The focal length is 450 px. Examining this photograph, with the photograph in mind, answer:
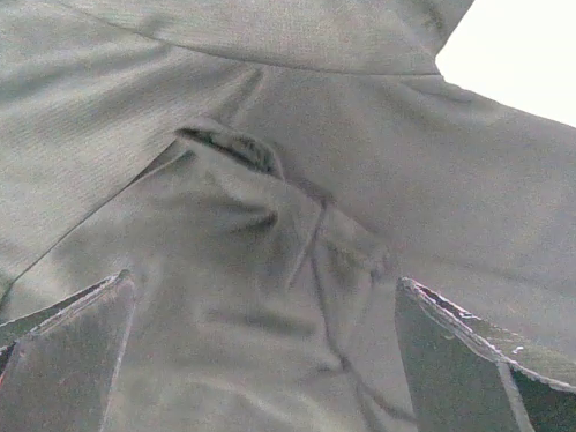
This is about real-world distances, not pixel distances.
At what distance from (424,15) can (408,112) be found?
40mm

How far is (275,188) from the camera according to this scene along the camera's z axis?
208 mm

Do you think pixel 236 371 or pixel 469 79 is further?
pixel 236 371

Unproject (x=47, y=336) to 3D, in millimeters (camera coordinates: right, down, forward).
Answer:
(-50, 25, 93)

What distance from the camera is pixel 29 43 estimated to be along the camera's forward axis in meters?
0.175

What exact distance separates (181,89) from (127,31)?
30 mm

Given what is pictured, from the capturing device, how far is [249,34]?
18.6 cm

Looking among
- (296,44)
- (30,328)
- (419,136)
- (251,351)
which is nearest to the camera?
(30,328)

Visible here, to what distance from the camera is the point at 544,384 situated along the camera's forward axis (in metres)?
0.066

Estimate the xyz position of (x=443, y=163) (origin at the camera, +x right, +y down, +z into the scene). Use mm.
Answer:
(74, -25, 217)

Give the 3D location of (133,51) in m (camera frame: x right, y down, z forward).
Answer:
(-0.062, -0.066, 0.181)

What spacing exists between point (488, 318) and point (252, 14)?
0.198 metres

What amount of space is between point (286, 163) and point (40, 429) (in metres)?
0.143

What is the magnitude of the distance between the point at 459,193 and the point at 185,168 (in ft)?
0.433

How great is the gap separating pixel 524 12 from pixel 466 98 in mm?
42

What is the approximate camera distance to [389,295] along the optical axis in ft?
0.770

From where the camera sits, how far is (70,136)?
0.187 metres

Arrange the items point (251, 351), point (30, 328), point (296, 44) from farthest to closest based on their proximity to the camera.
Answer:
point (251, 351), point (296, 44), point (30, 328)

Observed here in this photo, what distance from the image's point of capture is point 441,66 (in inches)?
7.96

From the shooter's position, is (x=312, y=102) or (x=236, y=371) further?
(x=236, y=371)

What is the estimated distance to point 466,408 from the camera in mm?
89

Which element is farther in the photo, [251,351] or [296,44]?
[251,351]

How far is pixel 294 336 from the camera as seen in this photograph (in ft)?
0.768
